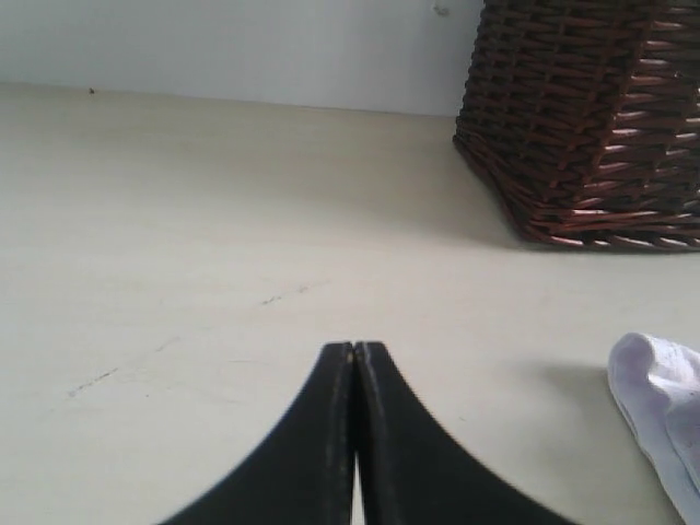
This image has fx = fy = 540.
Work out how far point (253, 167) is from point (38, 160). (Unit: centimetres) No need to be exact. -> About 19 centimeters
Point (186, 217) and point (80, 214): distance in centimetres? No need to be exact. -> About 8 centimeters
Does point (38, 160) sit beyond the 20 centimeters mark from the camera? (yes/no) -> Yes
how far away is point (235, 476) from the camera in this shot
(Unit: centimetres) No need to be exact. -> About 7 centimeters
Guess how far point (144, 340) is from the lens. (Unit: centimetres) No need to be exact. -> About 33 centimeters
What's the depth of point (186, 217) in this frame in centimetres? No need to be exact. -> About 44 centimeters
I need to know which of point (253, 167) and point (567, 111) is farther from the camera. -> Point (253, 167)
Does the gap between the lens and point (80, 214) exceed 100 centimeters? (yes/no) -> No
